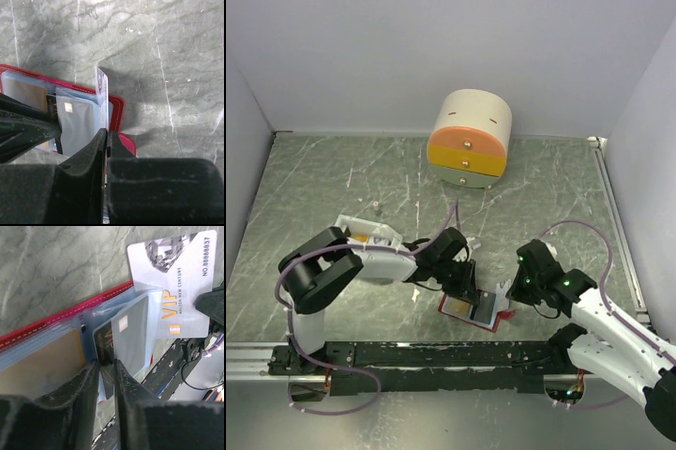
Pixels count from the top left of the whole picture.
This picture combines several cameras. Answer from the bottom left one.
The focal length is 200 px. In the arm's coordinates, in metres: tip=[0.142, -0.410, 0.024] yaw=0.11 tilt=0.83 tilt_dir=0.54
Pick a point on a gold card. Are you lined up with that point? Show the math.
Gold card: pixel (34, 363)
Spot straight below the gripper: (113, 362)
Error right in the picture ≈ -0.054 m
Error up in the picture ≈ 0.027 m
Picture right, in the arm's axes = (cos(yaw), sin(yaw)) = (cos(0.11), sin(0.11)) = (0.994, 0.110)
Picture up, in the arm's axes = (-sin(yaw), cos(yaw)) = (-0.110, 0.994)
Move = error right · picture right + error up · picture up = -0.054 · (0.994, 0.110) + 0.027 · (-0.110, 0.994) = (-0.057, 0.021) m
Goal = tip + move = (0.142, -0.410) + (-0.057, 0.021) = (0.085, -0.389) m
Distance to move = √((-0.057)² + 0.021²) = 0.061 m
Lined up (within 0.02 m)? 0.061 ≥ 0.02, so no
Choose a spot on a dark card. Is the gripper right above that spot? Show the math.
Dark card: pixel (103, 340)
Spot straight below the gripper: (113, 362)
Error right in the picture ≈ -0.009 m
Error up in the picture ≈ 0.024 m
Picture right, in the arm's axes = (cos(yaw), sin(yaw)) = (cos(0.11), sin(0.11)) = (0.994, 0.110)
Picture up, in the arm's axes = (-sin(yaw), cos(yaw)) = (-0.110, 0.994)
Move = error right · picture right + error up · picture up = -0.009 · (0.994, 0.110) + 0.024 · (-0.110, 0.994) = (-0.012, 0.023) m
Goal = tip + move = (0.142, -0.410) + (-0.012, 0.023) = (0.130, -0.387) m
Distance to move = √((-0.012)² + 0.023²) = 0.026 m
Lined up (within 0.02 m)? 0.026 ≥ 0.02, so no
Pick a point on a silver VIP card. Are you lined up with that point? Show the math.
Silver VIP card: pixel (174, 273)
Spot straight below the gripper: (113, 362)
Error right in the picture ≈ 0.046 m
Error up in the picture ≈ 0.061 m
Picture right, in the arm's axes = (cos(yaw), sin(yaw)) = (cos(0.11), sin(0.11)) = (0.994, 0.110)
Picture up, in the arm's axes = (-sin(yaw), cos(yaw)) = (-0.110, 0.994)
Move = error right · picture right + error up · picture up = 0.046 · (0.994, 0.110) + 0.061 · (-0.110, 0.994) = (0.039, 0.066) m
Goal = tip + move = (0.142, -0.410) + (0.039, 0.066) = (0.181, -0.344) m
Distance to move = √(0.039² + 0.066²) = 0.077 m
Lined up (within 0.02 m)? 0.077 ≥ 0.02, so no
